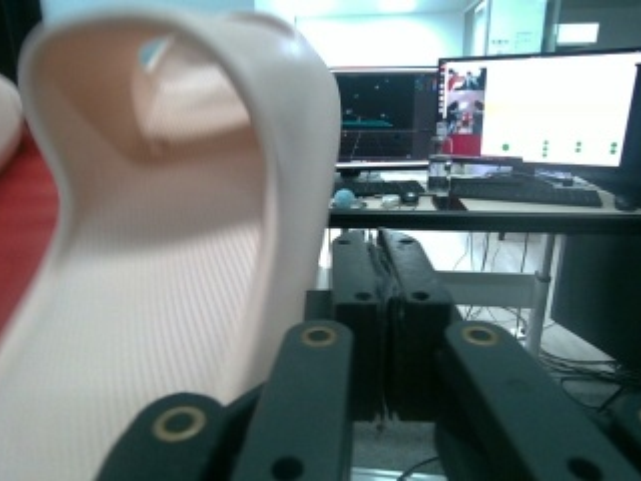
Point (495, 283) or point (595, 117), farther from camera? point (495, 283)
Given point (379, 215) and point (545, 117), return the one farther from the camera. point (545, 117)
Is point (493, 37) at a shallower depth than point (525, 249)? no
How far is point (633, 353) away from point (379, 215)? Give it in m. 1.11 m
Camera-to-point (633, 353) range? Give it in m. 1.43 m
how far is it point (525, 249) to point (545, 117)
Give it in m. 0.68 m
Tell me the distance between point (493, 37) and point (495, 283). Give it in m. 3.42 m
